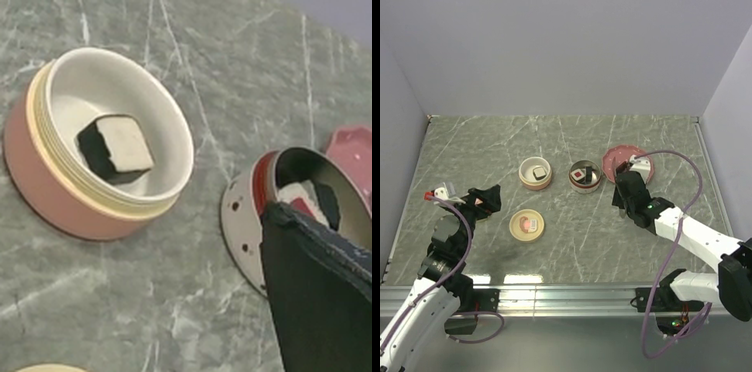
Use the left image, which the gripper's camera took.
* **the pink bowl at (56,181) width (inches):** 4
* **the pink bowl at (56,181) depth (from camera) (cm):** 36
